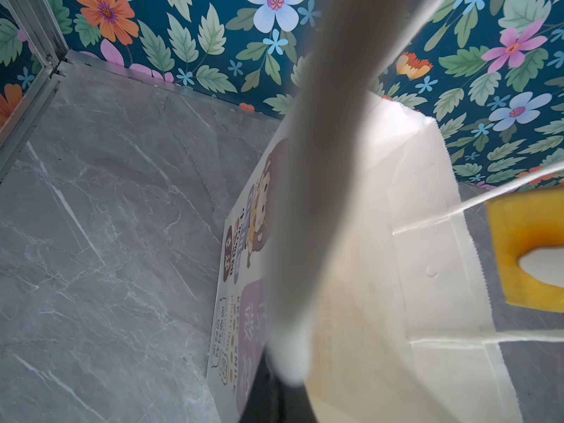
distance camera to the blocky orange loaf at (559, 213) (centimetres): 17.8
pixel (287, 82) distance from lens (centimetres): 44.8
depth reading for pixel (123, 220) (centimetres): 33.4
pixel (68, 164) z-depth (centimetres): 33.7
